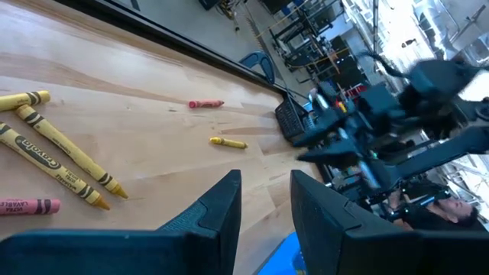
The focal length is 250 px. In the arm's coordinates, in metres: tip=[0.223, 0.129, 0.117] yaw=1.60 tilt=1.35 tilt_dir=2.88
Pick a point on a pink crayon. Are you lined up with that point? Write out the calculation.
Pink crayon: at (14, 206)
Where the gripper would land, going straight down: (101, 264)
Offset right in the image ≈ -0.062 m
Offset up in the image ≈ 0.009 m
Image right, in the arm's axes = (cos(yaw), sin(yaw)) = (cos(1.60), sin(1.60)) = (-0.029, 1.000)
Image up, in the arm's axes = (-sin(yaw), cos(yaw)) = (-1.000, -0.029)
Move = offset right × image right + offset up × image up = -0.062 × (-0.029, 1.000) + 0.009 × (-1.000, -0.029) = (-0.007, -0.062) m
Goal = tip + move = (0.223, 0.129) + (-0.007, -0.062) = (0.216, 0.067) m
Distance to move = √((-0.007)² + (-0.062)²) = 0.062 m
Lined up (within 0.02 m)? 0.062 ≥ 0.02, so no
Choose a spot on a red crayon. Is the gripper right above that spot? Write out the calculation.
Red crayon: at (199, 103)
Where the gripper would land, going straight down: (101, 264)
Offset right in the image ≈ 0.035 m
Offset up in the image ≈ 0.232 m
Image right, in the arm's axes = (cos(yaw), sin(yaw)) = (cos(1.60), sin(1.60)) = (-0.029, 1.000)
Image up, in the arm's axes = (-sin(yaw), cos(yaw)) = (-1.000, -0.029)
Move = offset right × image right + offset up × image up = 0.035 × (-0.029, 1.000) + 0.232 × (-1.000, -0.029) = (-0.233, 0.028) m
Goal = tip + move = (0.223, 0.129) + (-0.233, 0.028) = (-0.010, 0.157) m
Distance to move = √((-0.233)² + 0.028²) = 0.235 m
Lined up (within 0.02 m)? 0.235 ≥ 0.02, so no
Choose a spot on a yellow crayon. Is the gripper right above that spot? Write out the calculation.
Yellow crayon: at (38, 122)
Where the gripper would land, going straight down: (101, 264)
Offset right in the image ≈ -0.083 m
Offset up in the image ≈ 0.063 m
Image right, in the arm's axes = (cos(yaw), sin(yaw)) = (cos(1.60), sin(1.60)) = (-0.029, 1.000)
Image up, in the arm's axes = (-sin(yaw), cos(yaw)) = (-1.000, -0.029)
Move = offset right × image right + offset up × image up = -0.083 × (-0.029, 1.000) + 0.063 × (-1.000, -0.029) = (-0.061, -0.085) m
Goal = tip + move = (0.223, 0.129) + (-0.061, -0.085) = (0.162, 0.044) m
Distance to move = √((-0.061)² + (-0.085)²) = 0.105 m
Lined up (within 0.02 m)? 0.105 ≥ 0.02, so no
